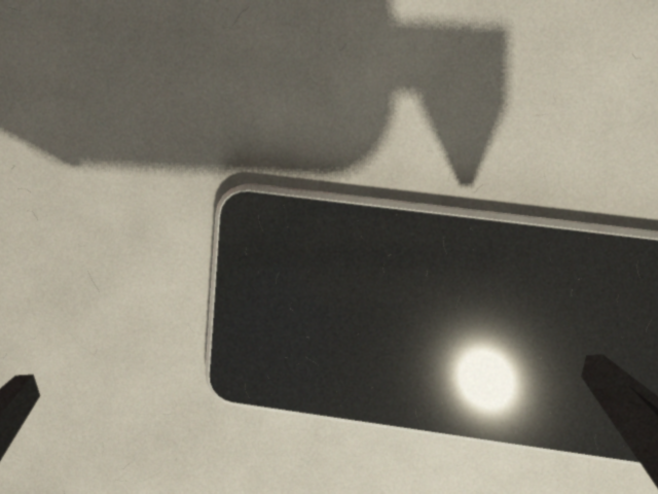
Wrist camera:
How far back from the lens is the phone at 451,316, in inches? about 6.3 inches
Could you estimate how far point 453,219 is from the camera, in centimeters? about 15.4 centimeters
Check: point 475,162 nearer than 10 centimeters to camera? no
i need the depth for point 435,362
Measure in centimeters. about 16.3 centimeters
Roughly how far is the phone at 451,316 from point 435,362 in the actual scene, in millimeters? about 16 millimeters
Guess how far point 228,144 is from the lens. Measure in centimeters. about 16.3 centimeters
